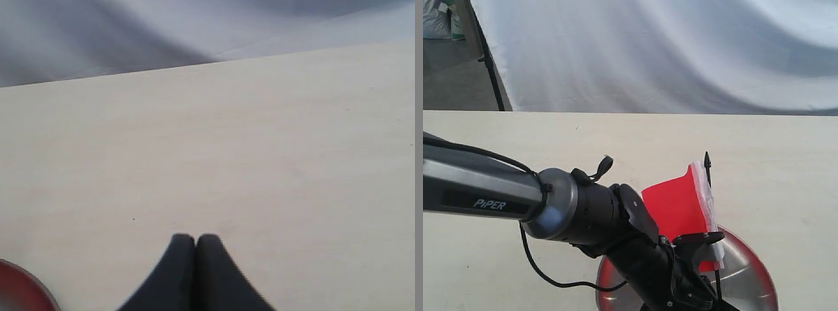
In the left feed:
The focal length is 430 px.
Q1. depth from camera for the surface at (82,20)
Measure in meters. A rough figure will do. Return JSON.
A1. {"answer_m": 0.76}

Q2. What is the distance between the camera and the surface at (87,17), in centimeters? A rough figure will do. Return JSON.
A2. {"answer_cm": 76}

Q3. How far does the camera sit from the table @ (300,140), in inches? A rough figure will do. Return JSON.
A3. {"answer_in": 18}

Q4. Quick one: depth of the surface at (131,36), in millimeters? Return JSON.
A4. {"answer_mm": 789}

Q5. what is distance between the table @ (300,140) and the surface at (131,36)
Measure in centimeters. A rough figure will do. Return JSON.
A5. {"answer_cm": 45}

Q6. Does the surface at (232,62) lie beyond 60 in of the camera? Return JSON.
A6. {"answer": false}

